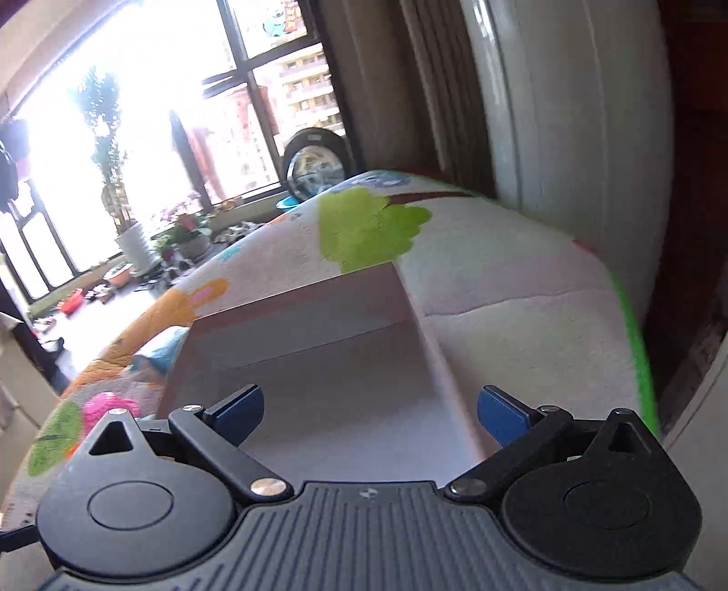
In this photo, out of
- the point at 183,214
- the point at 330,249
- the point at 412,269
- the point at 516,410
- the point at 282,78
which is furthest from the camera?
the point at 183,214

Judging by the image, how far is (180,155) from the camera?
218.2cm

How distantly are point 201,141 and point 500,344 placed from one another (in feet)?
9.048

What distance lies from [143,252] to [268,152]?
1275 mm

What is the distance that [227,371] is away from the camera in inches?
11.74

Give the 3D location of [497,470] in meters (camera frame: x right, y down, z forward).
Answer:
(0.026, 0.034, 0.061)

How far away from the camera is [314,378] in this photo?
0.271 meters

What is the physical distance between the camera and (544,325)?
241 mm

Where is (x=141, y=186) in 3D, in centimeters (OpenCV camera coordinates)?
(-193.0, -103.3, 224.6)

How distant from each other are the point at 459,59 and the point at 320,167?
1209mm

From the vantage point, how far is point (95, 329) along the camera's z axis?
73.51 inches

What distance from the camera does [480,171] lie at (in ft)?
1.948

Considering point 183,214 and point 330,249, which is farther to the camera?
point 183,214

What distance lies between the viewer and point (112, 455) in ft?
0.175

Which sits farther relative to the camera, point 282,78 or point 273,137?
point 273,137

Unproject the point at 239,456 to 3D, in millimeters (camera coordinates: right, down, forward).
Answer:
(-29, 33, 66)

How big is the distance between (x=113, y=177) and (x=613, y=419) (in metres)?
3.025

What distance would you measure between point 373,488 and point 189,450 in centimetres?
4.7

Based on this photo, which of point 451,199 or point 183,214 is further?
point 183,214

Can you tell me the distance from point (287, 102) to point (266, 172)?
574mm

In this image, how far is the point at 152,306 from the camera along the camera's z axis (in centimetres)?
43.6

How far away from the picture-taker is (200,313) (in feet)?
1.293

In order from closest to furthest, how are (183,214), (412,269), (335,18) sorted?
(412,269) < (335,18) < (183,214)
